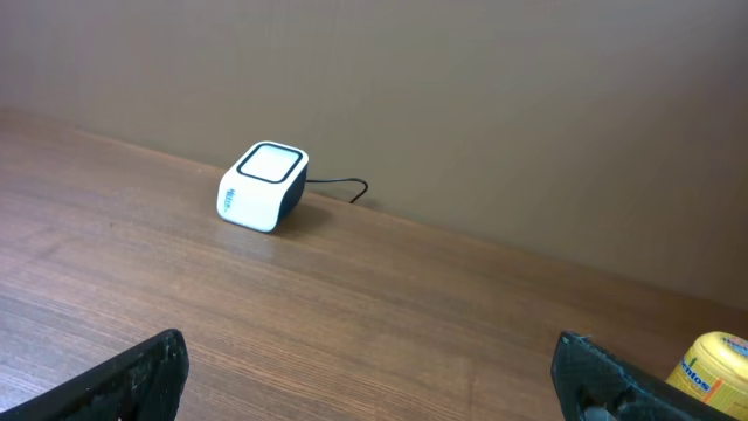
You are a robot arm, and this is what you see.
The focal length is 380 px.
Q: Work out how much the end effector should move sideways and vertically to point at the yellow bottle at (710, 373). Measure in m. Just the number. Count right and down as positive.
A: [0.276, 0.178]
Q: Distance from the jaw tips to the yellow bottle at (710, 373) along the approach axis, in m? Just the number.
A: 0.154
